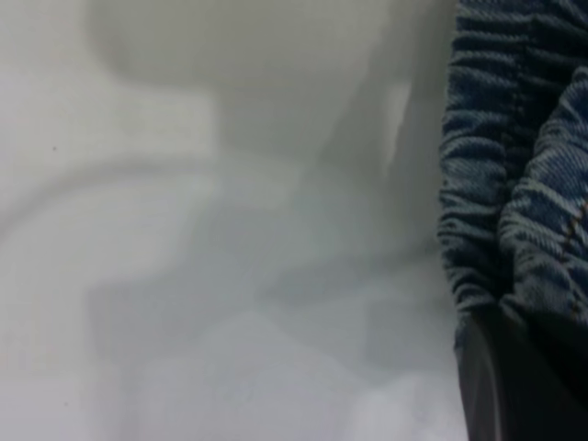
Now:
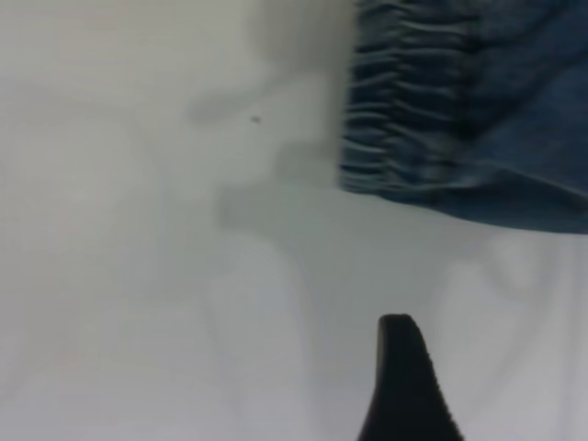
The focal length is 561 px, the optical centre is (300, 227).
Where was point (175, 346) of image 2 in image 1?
out of view
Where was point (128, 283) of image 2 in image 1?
out of view
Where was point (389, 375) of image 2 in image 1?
on the gripper
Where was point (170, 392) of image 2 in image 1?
out of view
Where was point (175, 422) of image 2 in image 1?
out of view
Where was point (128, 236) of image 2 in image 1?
out of view
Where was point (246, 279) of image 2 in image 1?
out of view
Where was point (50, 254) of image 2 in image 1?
out of view
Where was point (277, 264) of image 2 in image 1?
out of view
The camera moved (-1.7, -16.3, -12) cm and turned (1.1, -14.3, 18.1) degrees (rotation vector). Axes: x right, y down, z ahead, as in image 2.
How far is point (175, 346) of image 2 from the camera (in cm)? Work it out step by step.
Match in image 1: out of view, so can't triangulate
Depth by eye ≈ 26.8 cm
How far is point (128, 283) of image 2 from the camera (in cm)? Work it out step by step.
Match in image 1: out of view, so can't triangulate
Depth by eye ≈ 26.6 cm
